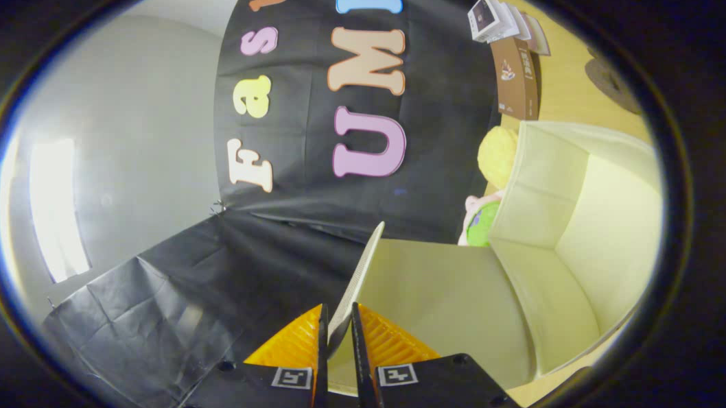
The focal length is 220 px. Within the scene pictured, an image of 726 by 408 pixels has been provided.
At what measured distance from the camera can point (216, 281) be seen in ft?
2.38

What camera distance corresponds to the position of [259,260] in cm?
89.9

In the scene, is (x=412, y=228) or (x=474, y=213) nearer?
(x=474, y=213)

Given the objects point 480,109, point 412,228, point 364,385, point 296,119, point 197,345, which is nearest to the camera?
point 364,385

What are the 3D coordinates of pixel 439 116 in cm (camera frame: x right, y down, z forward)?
(30.0, -38.5, 77.2)

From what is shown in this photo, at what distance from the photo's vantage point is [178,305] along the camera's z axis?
55.4cm

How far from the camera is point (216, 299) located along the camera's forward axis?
64.5 cm

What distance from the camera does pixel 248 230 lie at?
1.07 meters

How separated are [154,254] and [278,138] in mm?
936

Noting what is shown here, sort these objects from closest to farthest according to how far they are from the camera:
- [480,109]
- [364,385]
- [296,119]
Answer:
1. [364,385]
2. [480,109]
3. [296,119]

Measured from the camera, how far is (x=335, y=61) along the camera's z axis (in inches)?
28.54

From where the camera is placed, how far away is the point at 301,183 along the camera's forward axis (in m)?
1.02

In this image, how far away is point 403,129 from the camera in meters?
0.82

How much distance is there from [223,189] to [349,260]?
0.87m

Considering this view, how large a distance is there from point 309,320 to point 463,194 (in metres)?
0.92

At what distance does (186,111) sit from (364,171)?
39.65 inches

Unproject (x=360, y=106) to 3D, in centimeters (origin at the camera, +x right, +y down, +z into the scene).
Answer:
(0.0, -44.0, 81.0)

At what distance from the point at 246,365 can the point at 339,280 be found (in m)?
0.86

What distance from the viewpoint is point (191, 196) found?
3.325 ft

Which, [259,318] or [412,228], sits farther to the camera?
[412,228]

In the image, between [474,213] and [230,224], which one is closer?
[474,213]

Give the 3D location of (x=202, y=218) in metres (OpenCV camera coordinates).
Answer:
(-0.973, 0.085, 1.115)

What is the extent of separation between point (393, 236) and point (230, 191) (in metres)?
0.94
